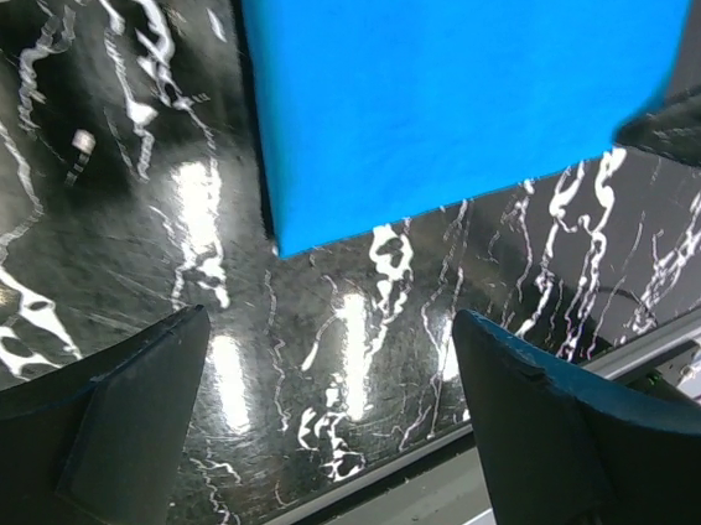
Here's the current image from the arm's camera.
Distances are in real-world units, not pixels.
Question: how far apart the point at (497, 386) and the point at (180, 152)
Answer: ~135 millimetres

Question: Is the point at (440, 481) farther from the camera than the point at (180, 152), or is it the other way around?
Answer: the point at (440, 481)

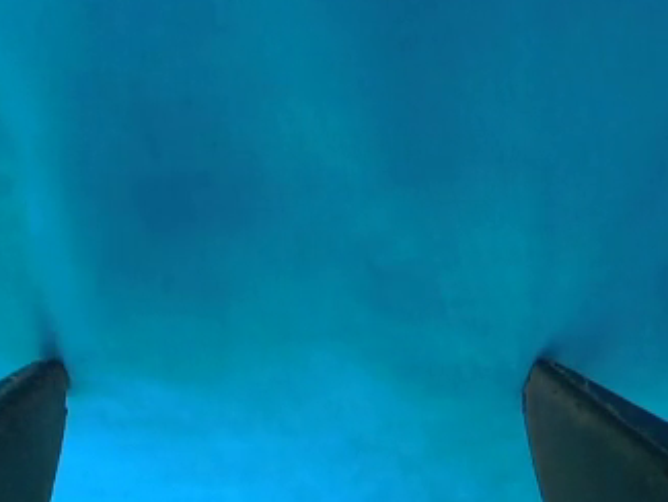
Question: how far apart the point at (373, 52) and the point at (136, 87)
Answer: ~37 millimetres

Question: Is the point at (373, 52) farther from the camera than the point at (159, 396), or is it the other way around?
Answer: the point at (159, 396)

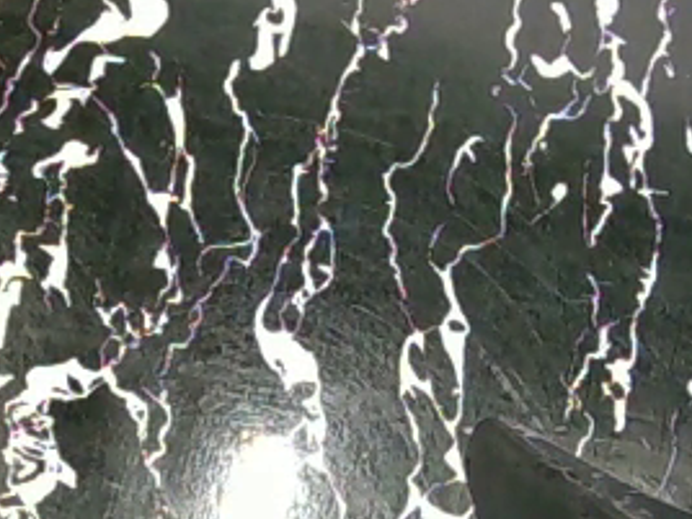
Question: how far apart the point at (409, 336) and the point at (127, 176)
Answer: ~116 millimetres

